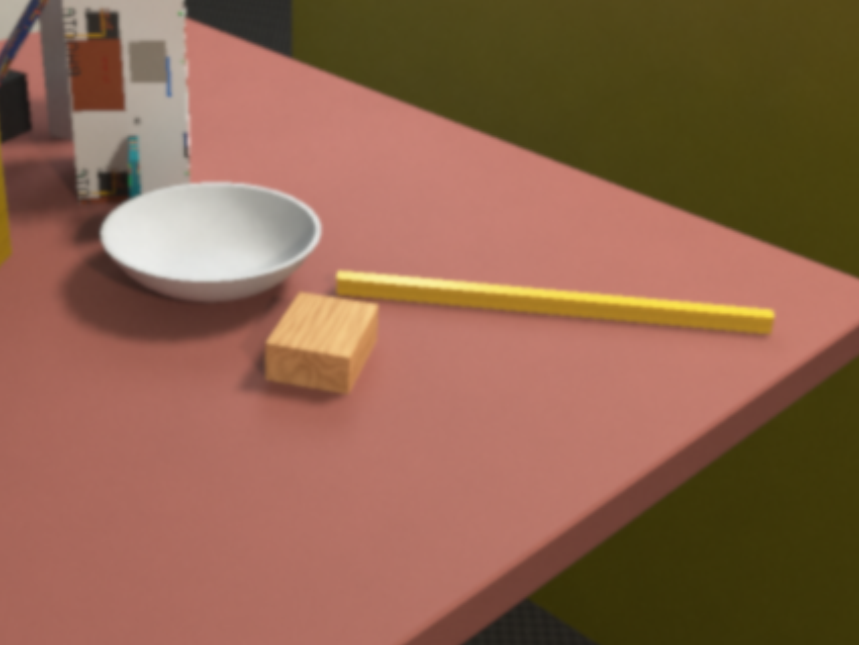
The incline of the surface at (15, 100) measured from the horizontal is 90°.
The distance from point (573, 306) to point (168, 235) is 0.271 metres.
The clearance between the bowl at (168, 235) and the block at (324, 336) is 0.019 metres.
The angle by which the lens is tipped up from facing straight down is 60°.
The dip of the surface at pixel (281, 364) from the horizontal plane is 90°.
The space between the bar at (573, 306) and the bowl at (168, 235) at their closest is 0.022 metres.
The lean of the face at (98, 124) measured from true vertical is 0°.
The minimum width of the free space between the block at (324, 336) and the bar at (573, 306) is 0.046 metres.
